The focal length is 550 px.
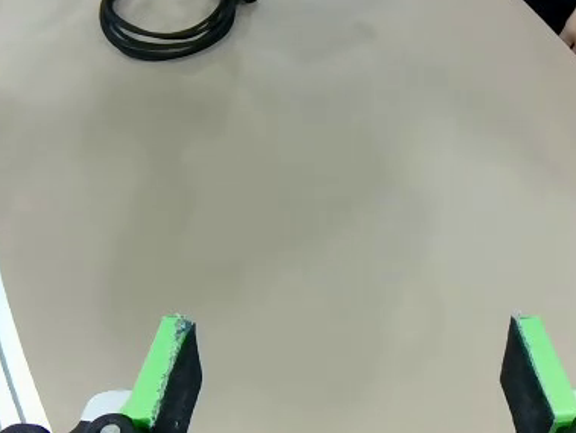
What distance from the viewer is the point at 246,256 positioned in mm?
412

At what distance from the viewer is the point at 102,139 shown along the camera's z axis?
45.7 cm

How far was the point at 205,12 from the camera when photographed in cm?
52.9

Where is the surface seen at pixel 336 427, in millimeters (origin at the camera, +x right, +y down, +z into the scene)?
(32, 145, 356)

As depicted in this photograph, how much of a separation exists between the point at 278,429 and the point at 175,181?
0.687 ft

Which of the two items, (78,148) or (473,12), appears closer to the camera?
(78,148)

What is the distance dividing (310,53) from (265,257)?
0.691ft

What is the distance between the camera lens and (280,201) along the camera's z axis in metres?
0.43

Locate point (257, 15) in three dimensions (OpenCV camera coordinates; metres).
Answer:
(-0.033, -0.202, 0.529)

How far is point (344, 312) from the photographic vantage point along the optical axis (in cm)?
39.4

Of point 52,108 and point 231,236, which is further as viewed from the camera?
point 52,108

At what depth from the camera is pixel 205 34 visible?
500mm

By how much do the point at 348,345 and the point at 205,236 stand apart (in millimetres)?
135

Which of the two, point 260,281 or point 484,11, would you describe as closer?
point 260,281

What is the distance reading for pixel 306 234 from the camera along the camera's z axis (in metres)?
0.42

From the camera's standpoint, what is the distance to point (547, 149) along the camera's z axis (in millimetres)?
463

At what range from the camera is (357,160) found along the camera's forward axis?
0.45 m

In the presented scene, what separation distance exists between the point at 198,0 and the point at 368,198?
0.925 feet

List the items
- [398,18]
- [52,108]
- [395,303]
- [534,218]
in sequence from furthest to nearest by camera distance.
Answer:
[398,18], [52,108], [534,218], [395,303]

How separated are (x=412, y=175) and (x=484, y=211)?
67mm

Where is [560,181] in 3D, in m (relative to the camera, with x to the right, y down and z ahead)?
(0.243, -0.030, 0.449)

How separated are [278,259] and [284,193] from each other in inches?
2.21

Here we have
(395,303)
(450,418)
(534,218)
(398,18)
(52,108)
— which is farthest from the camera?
(398,18)
